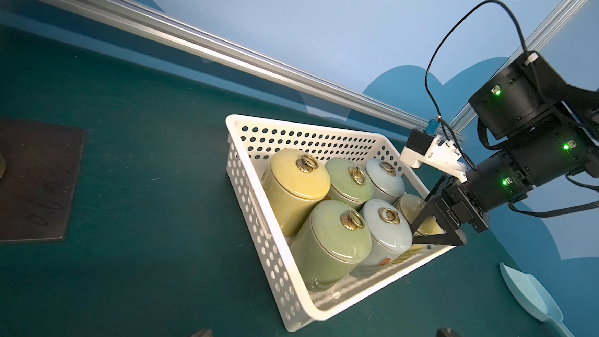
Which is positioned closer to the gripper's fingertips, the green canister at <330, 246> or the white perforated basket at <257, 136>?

the green canister

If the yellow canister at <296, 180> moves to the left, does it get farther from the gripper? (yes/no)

yes

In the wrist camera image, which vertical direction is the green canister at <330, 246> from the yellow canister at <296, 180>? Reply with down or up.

down

